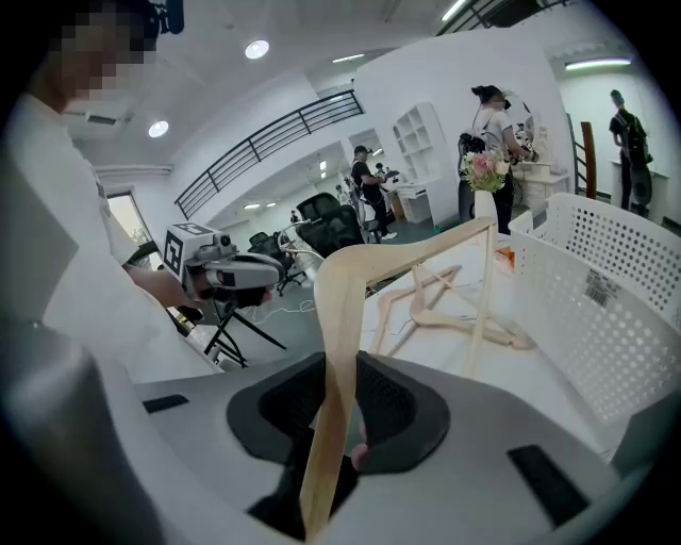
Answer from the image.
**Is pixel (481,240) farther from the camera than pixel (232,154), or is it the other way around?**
pixel (232,154)

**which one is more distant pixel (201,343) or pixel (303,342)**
pixel (303,342)

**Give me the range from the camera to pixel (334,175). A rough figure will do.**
4.4 m

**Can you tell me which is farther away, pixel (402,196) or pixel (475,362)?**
pixel (402,196)

